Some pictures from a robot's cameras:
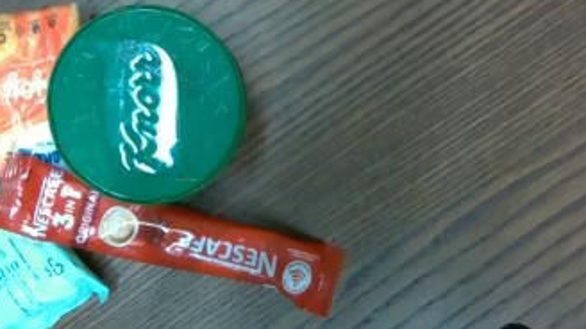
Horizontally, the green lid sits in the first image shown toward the left.
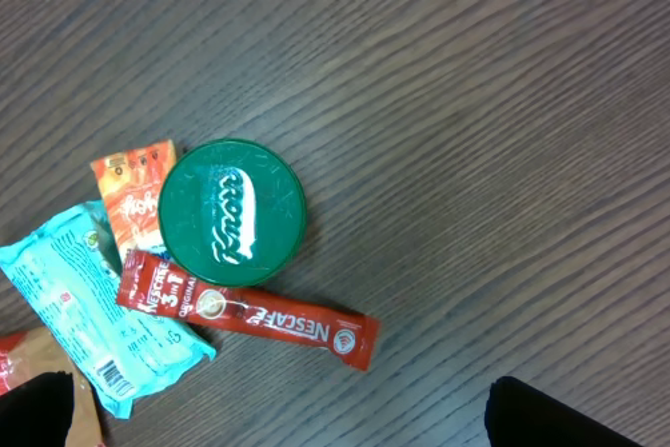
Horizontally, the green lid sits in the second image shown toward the left.
